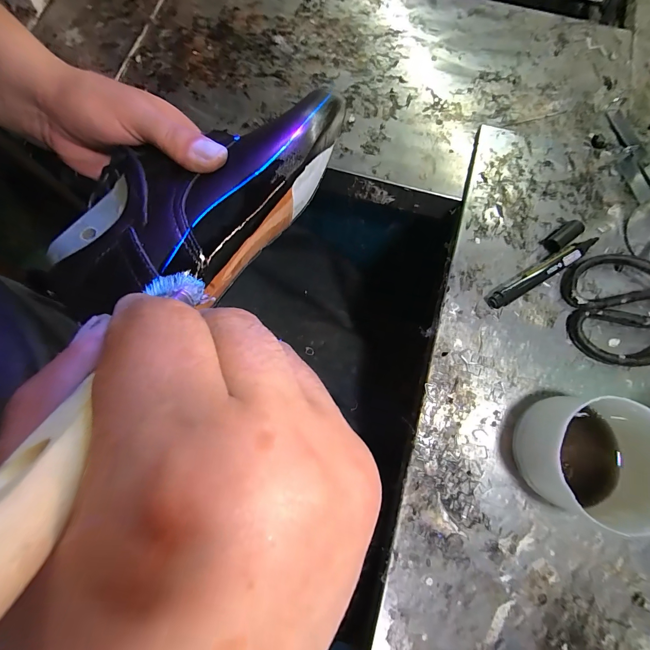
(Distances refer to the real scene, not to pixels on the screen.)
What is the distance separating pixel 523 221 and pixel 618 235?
0.098 meters

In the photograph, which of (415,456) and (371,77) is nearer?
(415,456)

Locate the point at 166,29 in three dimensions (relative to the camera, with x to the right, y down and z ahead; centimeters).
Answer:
(-20.1, -37.4, 40.6)

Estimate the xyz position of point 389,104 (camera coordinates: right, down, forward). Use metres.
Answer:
(0.074, -0.255, 0.372)

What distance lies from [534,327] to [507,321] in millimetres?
27

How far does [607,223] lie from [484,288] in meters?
0.152

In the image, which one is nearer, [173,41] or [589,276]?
[589,276]

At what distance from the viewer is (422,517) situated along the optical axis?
0.276m

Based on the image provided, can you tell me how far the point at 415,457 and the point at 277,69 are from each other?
1.503ft

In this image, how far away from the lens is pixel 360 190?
37.4cm

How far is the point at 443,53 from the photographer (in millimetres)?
391

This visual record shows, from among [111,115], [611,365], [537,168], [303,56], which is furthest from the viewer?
[303,56]

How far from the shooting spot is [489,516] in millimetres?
276

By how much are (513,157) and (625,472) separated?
1.041 ft

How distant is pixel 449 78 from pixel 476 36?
0.244 feet

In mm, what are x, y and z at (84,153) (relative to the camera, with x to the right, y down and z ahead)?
(-164, -116, 218)

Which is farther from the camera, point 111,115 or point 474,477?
point 474,477

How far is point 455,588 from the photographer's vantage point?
0.870 ft

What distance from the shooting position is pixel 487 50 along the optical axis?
393 mm

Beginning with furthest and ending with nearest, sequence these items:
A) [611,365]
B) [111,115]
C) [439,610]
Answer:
[611,365], [439,610], [111,115]

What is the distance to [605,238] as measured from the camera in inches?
12.94

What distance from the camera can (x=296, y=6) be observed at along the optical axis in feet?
1.340

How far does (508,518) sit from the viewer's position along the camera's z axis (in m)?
0.276
